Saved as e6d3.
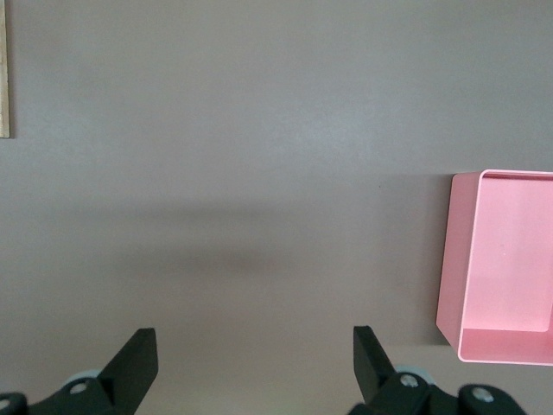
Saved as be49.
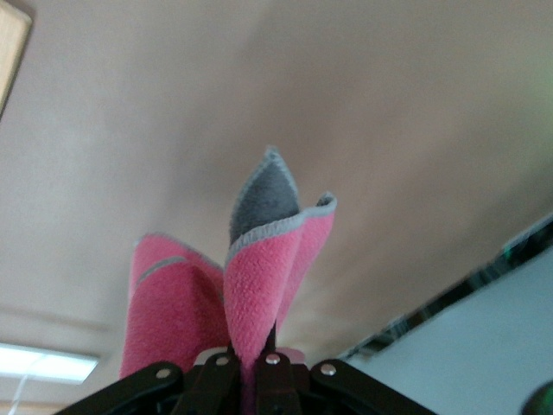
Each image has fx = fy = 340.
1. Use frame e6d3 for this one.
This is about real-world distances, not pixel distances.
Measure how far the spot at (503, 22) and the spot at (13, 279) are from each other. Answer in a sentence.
Taking depth into account, the spot at (503, 22) and the spot at (13, 279) are 1009 millimeters apart.
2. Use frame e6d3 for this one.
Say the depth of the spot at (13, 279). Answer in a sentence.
From the lens, the spot at (13, 279) is about 638 millimeters away.
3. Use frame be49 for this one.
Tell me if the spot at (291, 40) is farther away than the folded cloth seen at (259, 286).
yes
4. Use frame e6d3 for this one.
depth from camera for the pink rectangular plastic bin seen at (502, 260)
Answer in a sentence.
The estimated depth of the pink rectangular plastic bin seen at (502, 260) from the camera is 628 millimeters.
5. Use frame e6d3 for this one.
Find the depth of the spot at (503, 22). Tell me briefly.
The spot at (503, 22) sits 571 millimeters from the camera.
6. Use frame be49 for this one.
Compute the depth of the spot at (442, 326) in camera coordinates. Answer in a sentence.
The camera is separated from the spot at (442, 326) by 797 millimeters.
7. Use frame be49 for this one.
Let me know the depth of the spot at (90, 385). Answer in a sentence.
The z-distance from the camera to the spot at (90, 385) is 800 millimeters.
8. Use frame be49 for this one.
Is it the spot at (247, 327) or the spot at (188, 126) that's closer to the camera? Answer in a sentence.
From the camera's viewpoint, the closer of the spot at (247, 327) and the spot at (188, 126) is the spot at (247, 327).
